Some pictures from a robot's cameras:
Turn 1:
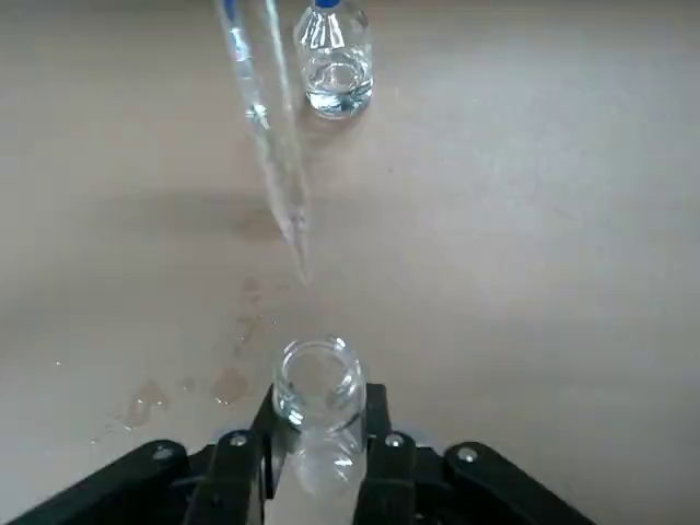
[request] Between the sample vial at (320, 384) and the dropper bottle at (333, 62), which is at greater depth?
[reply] The dropper bottle.
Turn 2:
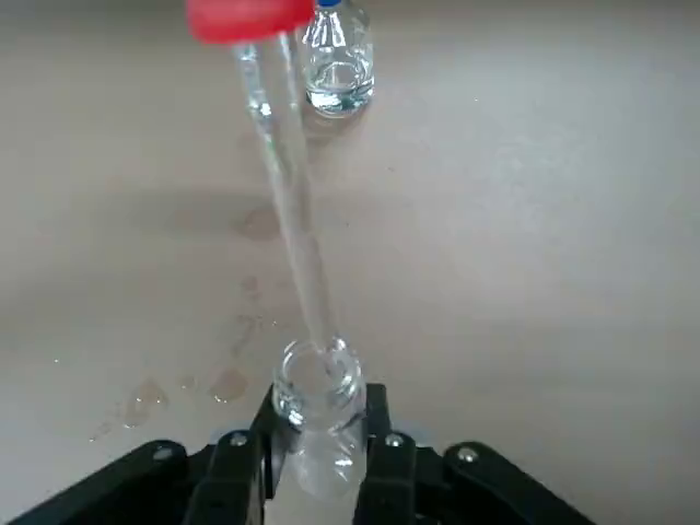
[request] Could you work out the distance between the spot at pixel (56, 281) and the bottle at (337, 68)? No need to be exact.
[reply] Approximately 265 millimeters.
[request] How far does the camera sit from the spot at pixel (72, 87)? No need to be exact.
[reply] Approximately 398 millimeters.
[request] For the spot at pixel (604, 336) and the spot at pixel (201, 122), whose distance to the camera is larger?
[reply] The spot at pixel (201, 122).
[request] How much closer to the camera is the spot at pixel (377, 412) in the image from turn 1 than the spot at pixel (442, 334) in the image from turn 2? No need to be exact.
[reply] 147 millimeters.
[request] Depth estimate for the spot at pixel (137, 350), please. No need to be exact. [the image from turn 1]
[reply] Approximately 287 millimeters.
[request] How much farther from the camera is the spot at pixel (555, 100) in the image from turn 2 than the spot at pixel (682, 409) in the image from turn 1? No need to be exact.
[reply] 99 millimeters.
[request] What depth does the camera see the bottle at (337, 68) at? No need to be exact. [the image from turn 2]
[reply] Approximately 322 millimeters.
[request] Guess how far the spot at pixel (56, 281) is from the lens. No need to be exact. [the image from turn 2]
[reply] Approximately 314 millimeters.
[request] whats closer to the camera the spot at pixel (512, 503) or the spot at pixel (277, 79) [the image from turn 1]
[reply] The spot at pixel (512, 503).
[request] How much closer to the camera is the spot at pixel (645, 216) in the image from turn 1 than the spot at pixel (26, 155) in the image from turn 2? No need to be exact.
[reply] 75 millimeters.
